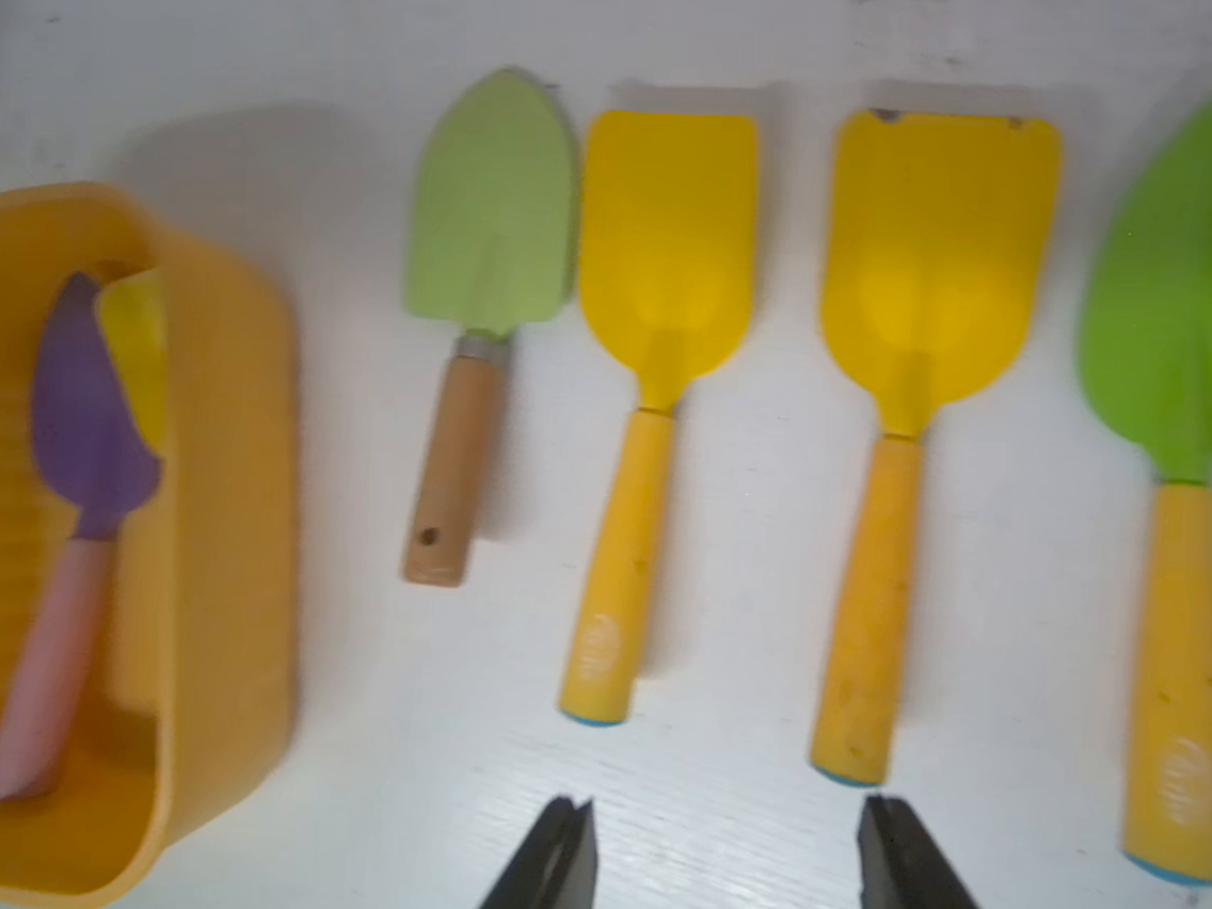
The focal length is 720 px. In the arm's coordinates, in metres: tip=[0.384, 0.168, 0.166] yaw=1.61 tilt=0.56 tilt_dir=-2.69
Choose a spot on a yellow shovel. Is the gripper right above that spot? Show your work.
Yellow shovel: at (662, 237)
Where the gripper would land: (822, 609)
Gap right in the picture: about -0.055 m
Gap up in the picture: about 0.123 m
Picture right, in the arm's axes = (cos(yaw), sin(yaw)) = (cos(1.61), sin(1.61)) = (-0.039, 0.999)
Picture up, in the arm's axes = (-sin(yaw), cos(yaw)) = (-0.999, -0.039)
Move = gap right * picture right + gap up * picture up = -0.055 * (-0.039, 0.999) + 0.123 * (-0.999, -0.039) = (-0.121, -0.060) m
Target = tip + move = (0.384, 0.168) + (-0.121, -0.060) = (0.263, 0.108) m
Length of the move = sqrt((-0.121)^2 + (-0.060)^2) = 0.135 m
Lined up (within 0.02 m)? 0.135 >= 0.02, so no
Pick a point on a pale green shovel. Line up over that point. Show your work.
Pale green shovel: at (490, 204)
Where the gripper would land: (822, 609)
Gap right in the picture: about -0.129 m
Gap up in the picture: about 0.143 m
Picture right, in the arm's axes = (cos(yaw), sin(yaw)) = (cos(1.61), sin(1.61)) = (-0.039, 0.999)
Picture up, in the arm's axes = (-sin(yaw), cos(yaw)) = (-0.999, -0.039)
Move = gap right * picture right + gap up * picture up = -0.129 * (-0.039, 0.999) + 0.143 * (-0.999, -0.039) = (-0.138, -0.134) m
Target = tip + move = (0.384, 0.168) + (-0.138, -0.134) = (0.246, 0.034) m
Length of the move = sqrt((-0.138)^2 + (-0.134)^2) = 0.192 m
Lined up to begin with (within 0.02 m)? 0.192 >= 0.02, so no
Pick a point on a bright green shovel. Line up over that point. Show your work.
Bright green shovel: at (1211, 293)
Where the gripper would land: (822, 609)
Gap right in the picture: about 0.122 m
Gap up in the picture: about 0.097 m
Picture right, in the arm's axes = (cos(yaw), sin(yaw)) = (cos(1.61), sin(1.61)) = (-0.039, 0.999)
Picture up, in the arm's axes = (-sin(yaw), cos(yaw)) = (-0.999, -0.039)
Move = gap right * picture right + gap up * picture up = 0.122 * (-0.039, 0.999) + 0.097 * (-0.999, -0.039) = (-0.102, 0.118) m
Target = tip + move = (0.384, 0.168) + (-0.102, 0.118) = (0.282, 0.286) m
Length of the move = sqrt((-0.102)^2 + 0.118^2) = 0.156 m
Lined up to begin with (within 0.02 m)? 0.156 >= 0.02, so no
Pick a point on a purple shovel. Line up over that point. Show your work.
Purple shovel: at (92, 415)
Where the gripper would land: (822, 609)
Gap right in the picture: about -0.326 m
Gap up in the picture: about 0.067 m
Picture right, in the arm's axes = (cos(yaw), sin(yaw)) = (cos(1.61), sin(1.61)) = (-0.039, 0.999)
Picture up, in the arm's axes = (-sin(yaw), cos(yaw)) = (-0.999, -0.039)
Move = gap right * picture right + gap up * picture up = -0.326 * (-0.039, 0.999) + 0.067 * (-0.999, -0.039) = (-0.054, -0.328) m
Target = tip + move = (0.384, 0.168) + (-0.054, -0.328) = (0.330, -0.160) m
Length of the move = sqrt((-0.054)^2 + (-0.328)^2) = 0.332 m
Lined up to begin with (within 0.02 m)? 0.332 >= 0.02, so no
